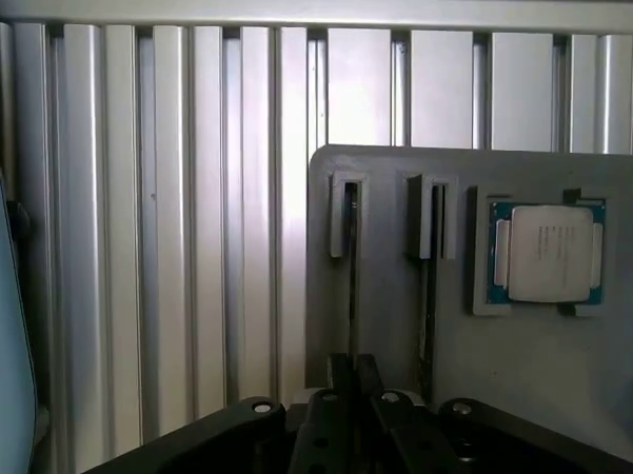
Q: Depth estimate for the point at (305, 58), please. In cm, please.
A: 19.5 cm or so.
Q: how far apart the point at (545, 273) and the processor at (541, 251)
In cm, please.
A: The distance is about 1.0 cm.
Q: what depth is the processor at (541, 251) at
In cm, please.
A: Close to 17.9 cm.
Q: Less than 30 cm between the lens and the ribbed aluminium table at (195, 247)? Write 1 for yes and 0 for no.
A: 1
